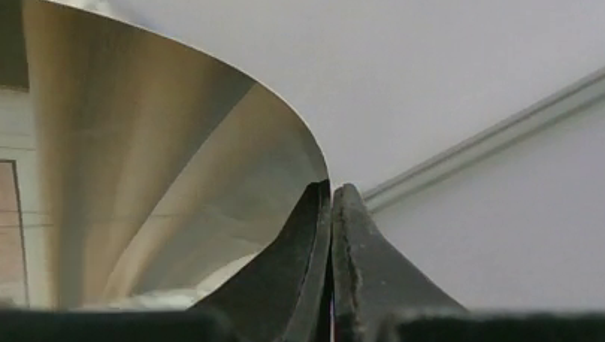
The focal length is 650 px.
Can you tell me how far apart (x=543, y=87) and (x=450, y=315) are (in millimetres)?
761

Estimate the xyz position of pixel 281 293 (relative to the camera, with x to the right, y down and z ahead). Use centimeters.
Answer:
(-0.2, 1.5, 8.3)

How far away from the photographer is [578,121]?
0.711 m

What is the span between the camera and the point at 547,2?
65.5cm

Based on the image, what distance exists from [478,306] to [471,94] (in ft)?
0.815

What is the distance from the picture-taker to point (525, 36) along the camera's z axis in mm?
691

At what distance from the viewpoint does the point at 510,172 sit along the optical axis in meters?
0.751

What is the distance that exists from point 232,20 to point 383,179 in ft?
1.022

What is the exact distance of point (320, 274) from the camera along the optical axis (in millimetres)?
94

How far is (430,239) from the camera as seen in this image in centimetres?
79.6

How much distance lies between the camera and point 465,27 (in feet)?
2.290

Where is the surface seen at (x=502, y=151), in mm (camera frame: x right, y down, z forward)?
(246, -24, 781)

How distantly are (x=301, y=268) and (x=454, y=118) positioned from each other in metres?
0.734

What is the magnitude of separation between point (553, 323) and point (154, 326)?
2.0cm

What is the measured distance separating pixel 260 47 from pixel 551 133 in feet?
1.176

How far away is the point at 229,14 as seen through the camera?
0.750 m

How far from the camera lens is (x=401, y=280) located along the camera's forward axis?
0.285 feet

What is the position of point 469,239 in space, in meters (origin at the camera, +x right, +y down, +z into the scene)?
(0.193, 0.078, 0.744)
